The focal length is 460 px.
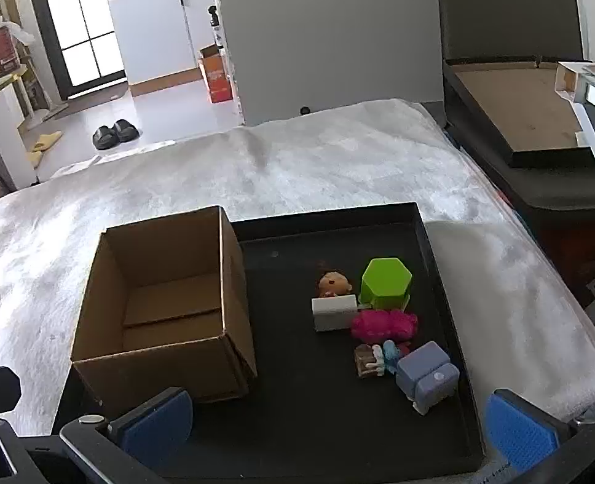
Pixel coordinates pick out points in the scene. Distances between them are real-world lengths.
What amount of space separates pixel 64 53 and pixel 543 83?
347.3 cm

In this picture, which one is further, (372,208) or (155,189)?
(155,189)

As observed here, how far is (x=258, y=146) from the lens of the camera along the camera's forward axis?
883 mm

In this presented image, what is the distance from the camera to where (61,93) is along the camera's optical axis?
3257 mm

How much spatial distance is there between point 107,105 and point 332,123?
2.58m

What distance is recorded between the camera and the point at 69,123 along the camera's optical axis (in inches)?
110.57

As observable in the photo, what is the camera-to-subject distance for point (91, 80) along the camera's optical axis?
3.29 metres

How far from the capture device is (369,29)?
1741 mm

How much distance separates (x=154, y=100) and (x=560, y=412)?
113.81 inches

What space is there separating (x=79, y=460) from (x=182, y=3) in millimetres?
3087

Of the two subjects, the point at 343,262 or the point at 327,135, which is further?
the point at 327,135

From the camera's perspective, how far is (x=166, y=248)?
0.54 meters

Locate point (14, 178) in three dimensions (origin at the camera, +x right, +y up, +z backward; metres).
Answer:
(-1.358, 0.325, -1.879)

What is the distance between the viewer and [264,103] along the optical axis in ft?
6.24

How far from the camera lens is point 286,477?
34.9cm

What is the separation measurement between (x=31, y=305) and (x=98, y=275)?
0.730 feet

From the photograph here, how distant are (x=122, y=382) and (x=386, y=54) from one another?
5.845 feet

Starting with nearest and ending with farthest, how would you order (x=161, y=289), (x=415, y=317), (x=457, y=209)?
(x=415, y=317), (x=161, y=289), (x=457, y=209)

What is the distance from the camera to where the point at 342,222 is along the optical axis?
1.993 feet

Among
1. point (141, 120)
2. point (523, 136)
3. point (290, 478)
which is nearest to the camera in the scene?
point (290, 478)

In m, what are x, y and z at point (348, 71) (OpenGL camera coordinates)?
(0.207, 0.730, -1.847)

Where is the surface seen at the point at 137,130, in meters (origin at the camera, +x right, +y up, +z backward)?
(-0.885, 0.622, -2.381)

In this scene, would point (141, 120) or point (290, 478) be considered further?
point (141, 120)
